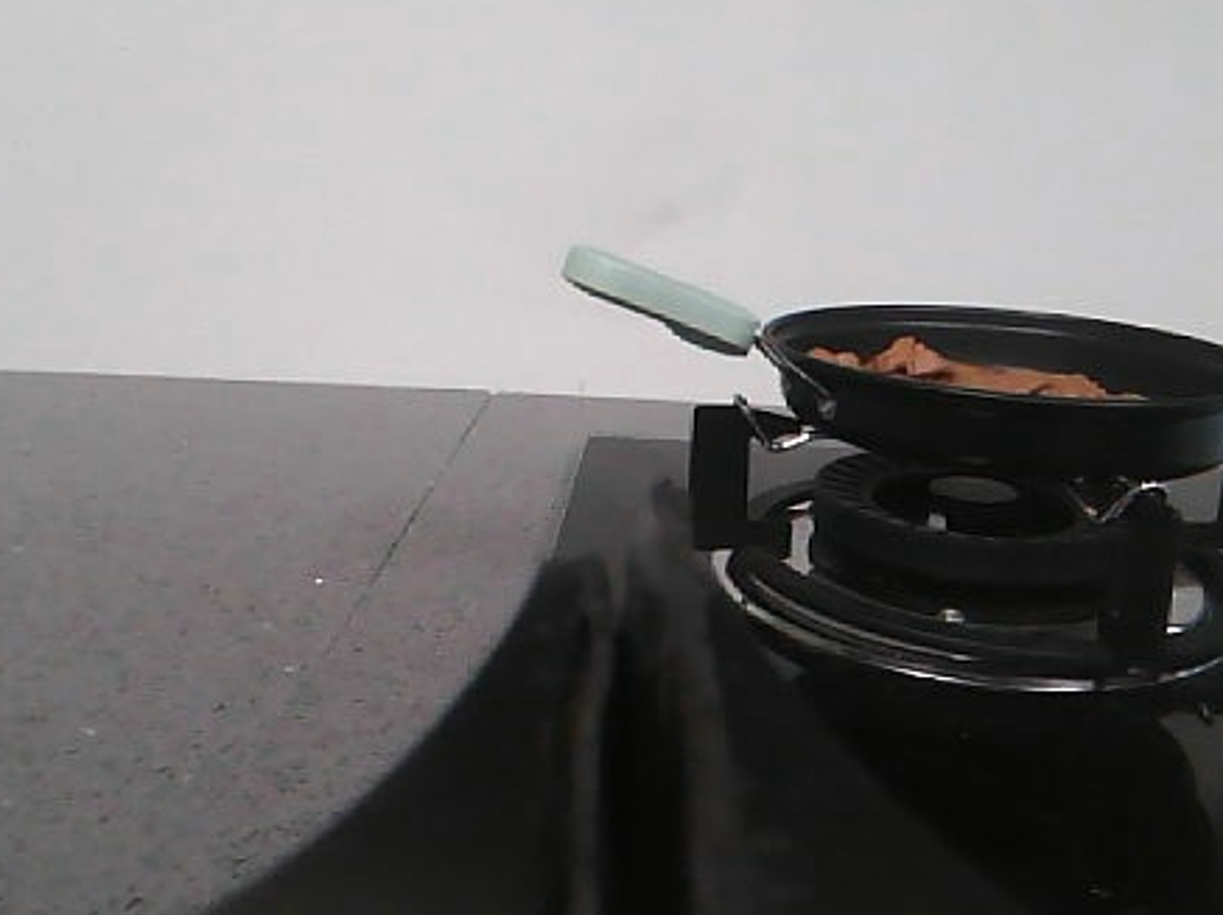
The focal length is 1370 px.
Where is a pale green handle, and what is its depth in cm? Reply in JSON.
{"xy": [661, 298], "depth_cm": 40.2}
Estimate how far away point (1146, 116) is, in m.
0.714
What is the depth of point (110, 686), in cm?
39.5
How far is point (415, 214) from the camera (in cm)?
74.3
